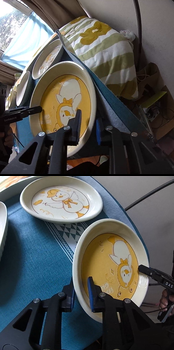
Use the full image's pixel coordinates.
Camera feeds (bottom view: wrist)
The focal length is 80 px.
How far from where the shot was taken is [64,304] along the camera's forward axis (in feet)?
0.227

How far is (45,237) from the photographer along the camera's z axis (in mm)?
119

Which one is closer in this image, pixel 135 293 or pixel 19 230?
pixel 19 230

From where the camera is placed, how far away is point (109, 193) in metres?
0.132

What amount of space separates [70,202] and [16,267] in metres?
0.165

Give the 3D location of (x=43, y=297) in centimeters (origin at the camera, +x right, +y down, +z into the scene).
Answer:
(-6.5, 5.3, 10.5)

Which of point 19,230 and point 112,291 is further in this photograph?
point 112,291

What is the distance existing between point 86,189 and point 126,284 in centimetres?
24.9

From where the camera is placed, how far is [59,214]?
126mm

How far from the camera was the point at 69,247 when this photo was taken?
0.439 feet

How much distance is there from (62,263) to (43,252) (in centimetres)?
3.5

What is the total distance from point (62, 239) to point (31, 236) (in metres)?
0.055

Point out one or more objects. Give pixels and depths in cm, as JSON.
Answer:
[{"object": "yellow duck plate", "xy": [110, 268], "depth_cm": 15.5}, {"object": "blue tablecloth", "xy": [32, 259], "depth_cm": 10.7}]

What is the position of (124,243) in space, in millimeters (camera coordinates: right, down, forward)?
(90, -44, 177)

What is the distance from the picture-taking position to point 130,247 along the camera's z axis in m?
0.181

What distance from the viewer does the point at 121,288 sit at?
16.0cm

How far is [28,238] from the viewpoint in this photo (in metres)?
0.106

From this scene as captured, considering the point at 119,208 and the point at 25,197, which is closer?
the point at 25,197
